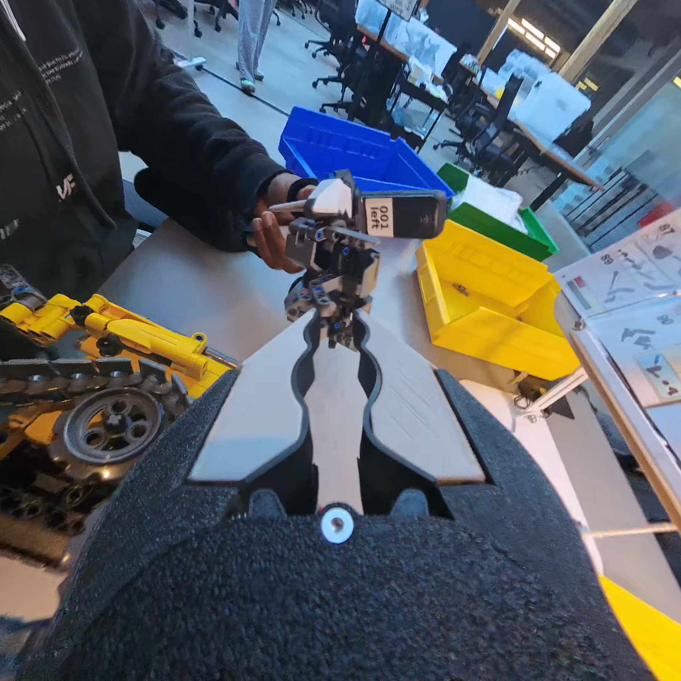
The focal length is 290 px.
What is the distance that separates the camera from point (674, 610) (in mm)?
338

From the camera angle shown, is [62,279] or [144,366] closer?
[144,366]

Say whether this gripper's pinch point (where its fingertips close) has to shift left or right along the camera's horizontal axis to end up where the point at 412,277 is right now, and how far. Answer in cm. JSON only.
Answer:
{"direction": "right", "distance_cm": 13.6}

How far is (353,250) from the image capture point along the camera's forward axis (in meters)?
0.167

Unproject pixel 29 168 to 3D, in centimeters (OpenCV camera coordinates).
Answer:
(-21.1, -11.6, 19.3)

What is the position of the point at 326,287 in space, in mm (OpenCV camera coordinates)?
(-8, -31, 170)

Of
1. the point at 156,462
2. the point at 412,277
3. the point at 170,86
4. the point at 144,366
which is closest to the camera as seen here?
the point at 156,462

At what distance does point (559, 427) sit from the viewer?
45.4 centimetres

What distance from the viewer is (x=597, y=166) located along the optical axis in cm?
471.3

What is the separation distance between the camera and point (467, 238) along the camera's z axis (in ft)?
1.675

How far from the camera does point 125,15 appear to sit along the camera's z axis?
26.0 cm

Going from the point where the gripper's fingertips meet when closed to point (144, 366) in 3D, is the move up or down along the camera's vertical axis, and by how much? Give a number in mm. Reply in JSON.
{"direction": "down", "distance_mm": 25}

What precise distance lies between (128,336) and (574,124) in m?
6.680

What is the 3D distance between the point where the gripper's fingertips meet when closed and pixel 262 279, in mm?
260

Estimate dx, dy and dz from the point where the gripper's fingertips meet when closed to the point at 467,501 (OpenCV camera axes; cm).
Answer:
(2.6, 4.8, -9.4)

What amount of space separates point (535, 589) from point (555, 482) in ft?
1.450

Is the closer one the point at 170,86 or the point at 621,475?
the point at 170,86

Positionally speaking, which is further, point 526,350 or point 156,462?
point 526,350

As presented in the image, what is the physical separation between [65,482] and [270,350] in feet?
0.375

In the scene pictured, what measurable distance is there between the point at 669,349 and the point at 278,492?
0.335 m

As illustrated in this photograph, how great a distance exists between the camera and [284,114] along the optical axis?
256.6 cm

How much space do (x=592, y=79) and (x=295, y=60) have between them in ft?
16.431

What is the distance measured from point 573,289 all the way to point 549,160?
360.3cm

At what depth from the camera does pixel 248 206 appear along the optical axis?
308mm

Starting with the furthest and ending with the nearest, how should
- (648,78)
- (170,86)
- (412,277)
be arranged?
(648,78) > (412,277) > (170,86)

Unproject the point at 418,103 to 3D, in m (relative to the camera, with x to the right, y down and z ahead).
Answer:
(0.903, -2.749, 3.312)

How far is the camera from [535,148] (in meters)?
2.931
